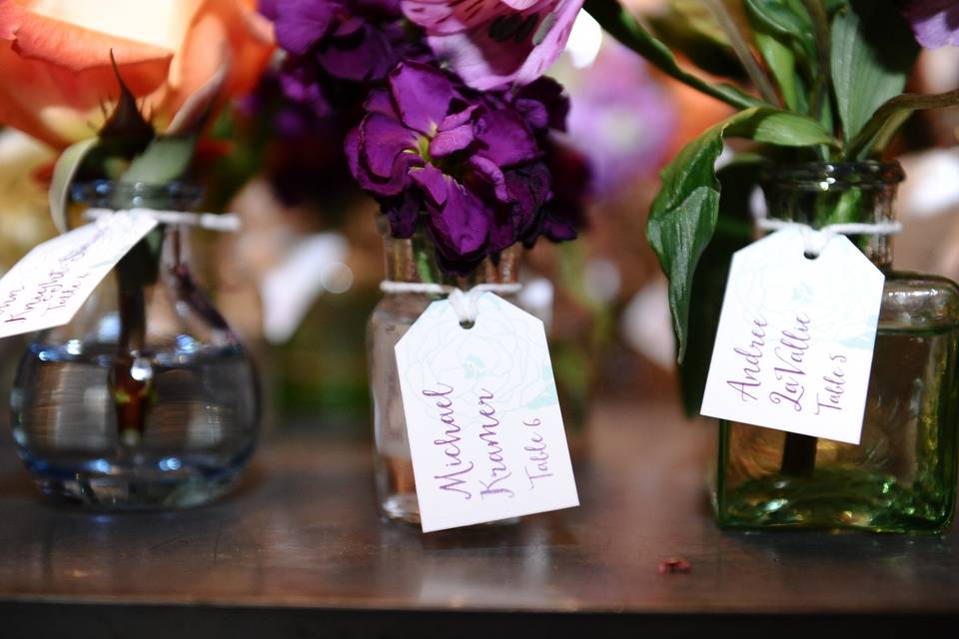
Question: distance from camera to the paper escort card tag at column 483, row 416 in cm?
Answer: Roughly 40.6 centimeters

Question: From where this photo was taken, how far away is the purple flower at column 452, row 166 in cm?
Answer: Roughly 40.1 centimeters

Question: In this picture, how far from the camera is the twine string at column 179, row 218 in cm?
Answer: Roughly 44.6 centimeters

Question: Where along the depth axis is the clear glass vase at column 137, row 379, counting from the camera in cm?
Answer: Roughly 43.6 centimeters

